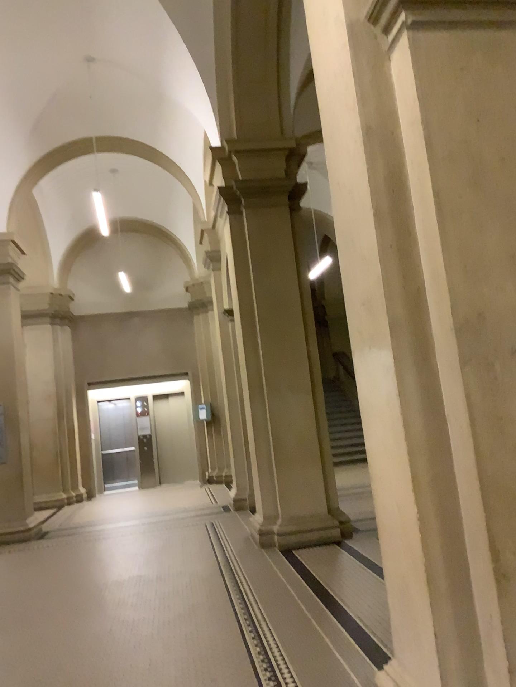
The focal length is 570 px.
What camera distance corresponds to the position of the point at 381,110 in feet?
8.28

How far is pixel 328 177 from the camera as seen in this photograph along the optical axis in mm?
2854

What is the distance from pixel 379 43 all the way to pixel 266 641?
354 centimetres

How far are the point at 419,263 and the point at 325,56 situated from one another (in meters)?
1.13

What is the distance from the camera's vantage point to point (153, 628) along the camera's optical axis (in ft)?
13.6

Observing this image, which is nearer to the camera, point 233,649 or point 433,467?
point 433,467

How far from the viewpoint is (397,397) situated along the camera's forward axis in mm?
2438

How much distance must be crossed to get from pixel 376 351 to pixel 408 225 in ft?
1.84

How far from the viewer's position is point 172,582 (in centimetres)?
497

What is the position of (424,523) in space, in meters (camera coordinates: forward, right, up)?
(2.31, 0.68, -0.76)

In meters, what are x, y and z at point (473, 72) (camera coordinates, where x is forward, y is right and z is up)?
(2.41, 0.91, 1.11)

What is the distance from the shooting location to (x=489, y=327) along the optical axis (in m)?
2.18

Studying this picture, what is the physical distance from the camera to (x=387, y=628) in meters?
3.37

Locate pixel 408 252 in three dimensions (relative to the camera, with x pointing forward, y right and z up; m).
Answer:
(2.44, 0.65, 0.36)

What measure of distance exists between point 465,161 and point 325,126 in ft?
2.53

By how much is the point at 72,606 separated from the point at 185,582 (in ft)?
3.05

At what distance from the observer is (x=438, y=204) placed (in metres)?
2.31

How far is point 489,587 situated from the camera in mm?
2148

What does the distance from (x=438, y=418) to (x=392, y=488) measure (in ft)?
1.43
